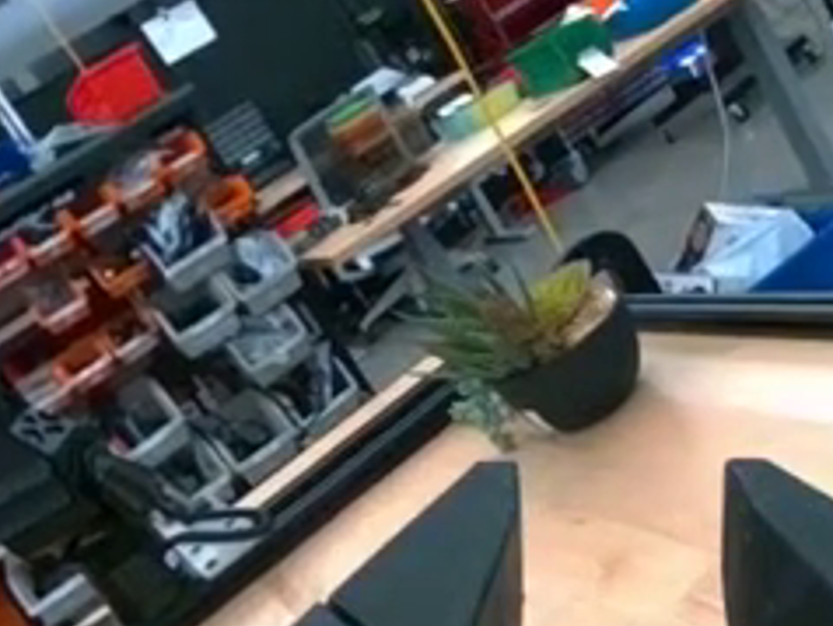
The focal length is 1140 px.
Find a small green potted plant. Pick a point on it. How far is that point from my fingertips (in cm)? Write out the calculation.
Where the fingertips would meet: pixel (615, 507), depth ≈ 10.9 cm
Small green potted plant: pixel (537, 344), depth ≈ 67.5 cm
Forward = object depth − fingertip depth = 67.5 − 10.9 = 56.6 cm
Right of the fingertips ≈ 0.9 cm
Down from the fingertips ≈ 0.0 cm
Total distance = √(forward² + right² + down²) = √(56.6² + 0.9² + 0.0²) = 56.6 cm
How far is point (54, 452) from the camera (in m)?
0.707
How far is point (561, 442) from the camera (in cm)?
70.5
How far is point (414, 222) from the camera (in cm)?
251.3
